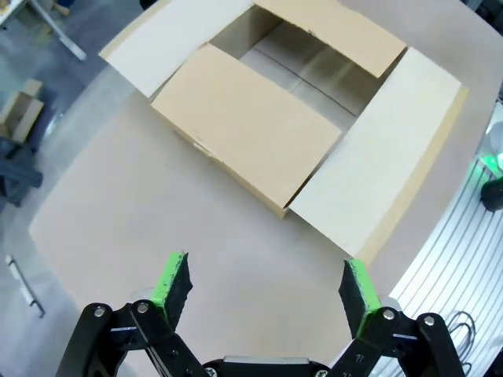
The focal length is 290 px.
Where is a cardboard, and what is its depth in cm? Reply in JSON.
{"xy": [238, 117], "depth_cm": 36.5}
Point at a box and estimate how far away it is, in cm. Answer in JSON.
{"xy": [268, 114], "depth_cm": 35.8}
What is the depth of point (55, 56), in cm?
171.3
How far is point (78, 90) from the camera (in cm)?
161.1
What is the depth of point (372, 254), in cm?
31.6
